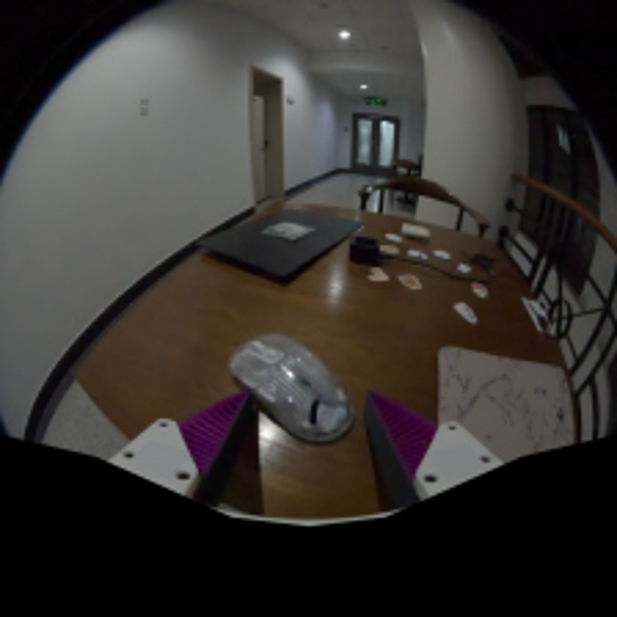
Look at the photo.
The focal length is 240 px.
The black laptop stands 0.017 m high.
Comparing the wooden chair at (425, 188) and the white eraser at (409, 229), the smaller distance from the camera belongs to the white eraser.
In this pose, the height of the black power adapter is 0.032 m.
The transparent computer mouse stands 0.031 m high.
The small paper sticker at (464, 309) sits 0.308 m from the camera.
